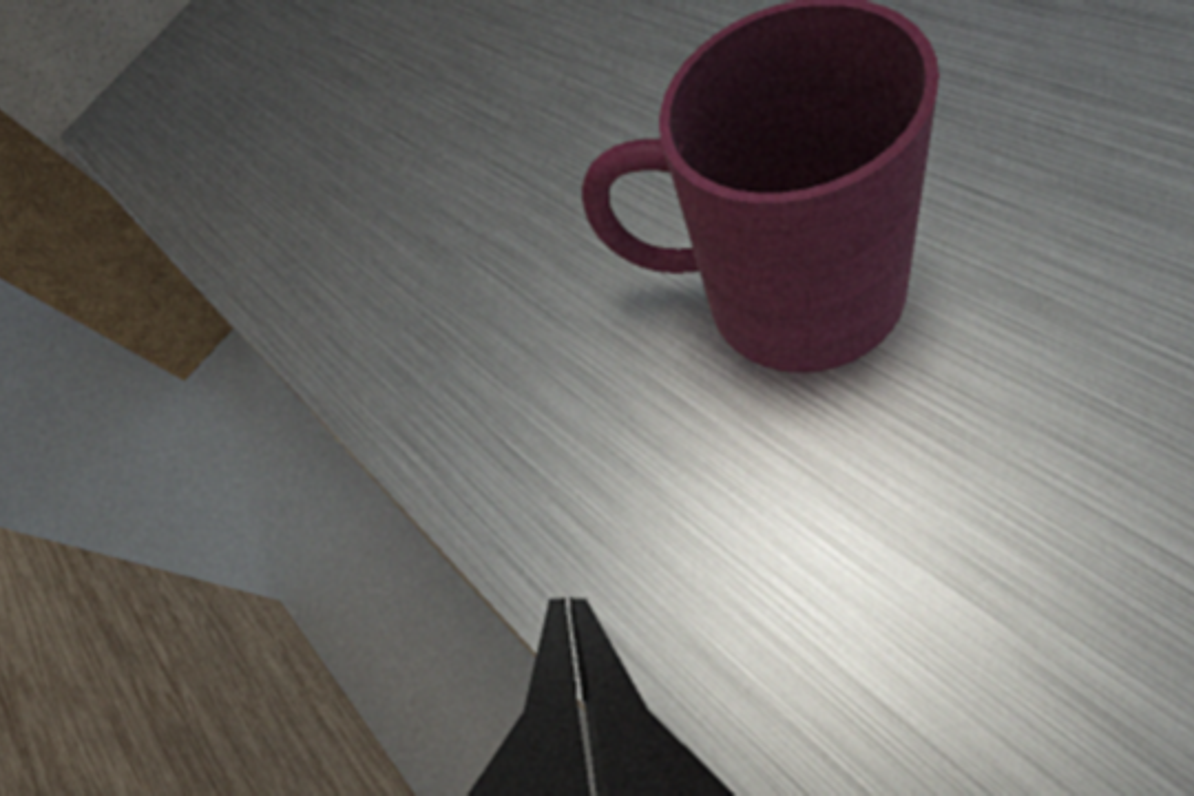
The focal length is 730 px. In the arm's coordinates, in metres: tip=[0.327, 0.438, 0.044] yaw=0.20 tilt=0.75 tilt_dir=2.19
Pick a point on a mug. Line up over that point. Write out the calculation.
Mug: pixel (788, 133)
Spot straight below the gripper: (658, 652)
Error right in the image ≈ 0.073 m
Error up in the image ≈ 0.164 m
Image right, in the arm's axes = (cos(yaw), sin(yaw)) = (cos(0.20), sin(0.20)) = (0.980, 0.199)
Image up, in the arm's axes = (-sin(yaw), cos(yaw)) = (-0.199, 0.980)
Move = error right * image right + error up * image up = 0.073 * (0.980, 0.199) + 0.164 * (-0.199, 0.980) = (0.039, 0.175) m
New position = tip + move = (0.327, 0.438) + (0.039, 0.175) = (0.366, 0.613) m
Length of the move = sqrt(0.039^2 + 0.175^2) = 0.179 m
Lined up before moving (within 0.02 m)? 0.179 >= 0.02, so no
